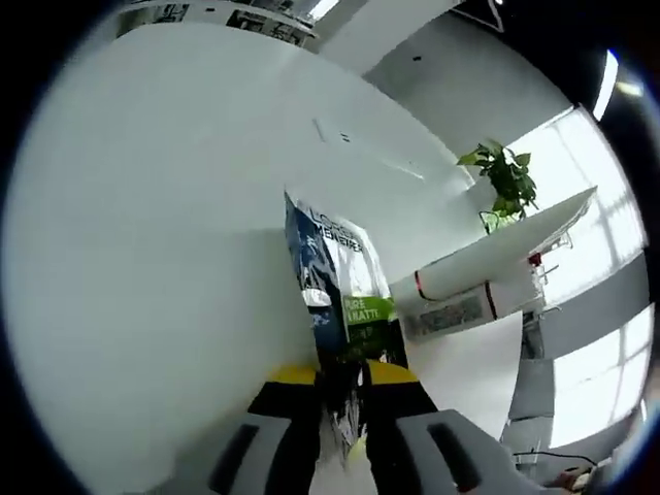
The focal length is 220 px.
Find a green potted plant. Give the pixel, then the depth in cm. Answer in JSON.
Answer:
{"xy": [505, 175], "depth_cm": 65.7}

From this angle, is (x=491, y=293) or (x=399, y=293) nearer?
(x=491, y=293)

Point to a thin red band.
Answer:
(490, 300)

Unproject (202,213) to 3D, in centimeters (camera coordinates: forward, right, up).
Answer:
(10.8, -8.1, 2.8)

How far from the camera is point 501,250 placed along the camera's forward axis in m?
0.11

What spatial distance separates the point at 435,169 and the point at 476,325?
546 millimetres

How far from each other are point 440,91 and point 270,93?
107.07 inches

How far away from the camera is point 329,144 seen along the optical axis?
8.96 inches

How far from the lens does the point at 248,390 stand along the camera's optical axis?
0.287 ft

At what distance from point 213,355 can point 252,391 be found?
0.03 meters

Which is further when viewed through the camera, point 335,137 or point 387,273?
point 335,137

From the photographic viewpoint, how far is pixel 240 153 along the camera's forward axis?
0.470 ft

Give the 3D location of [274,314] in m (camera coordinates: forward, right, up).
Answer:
(0.115, -0.036, -0.029)

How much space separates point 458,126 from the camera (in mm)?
1831

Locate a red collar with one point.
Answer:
(534, 258)

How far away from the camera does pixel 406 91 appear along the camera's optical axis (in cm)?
205.2

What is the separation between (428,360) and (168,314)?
208 mm

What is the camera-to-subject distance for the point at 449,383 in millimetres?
190

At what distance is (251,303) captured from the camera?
10.9 cm

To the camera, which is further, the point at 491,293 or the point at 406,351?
the point at 406,351
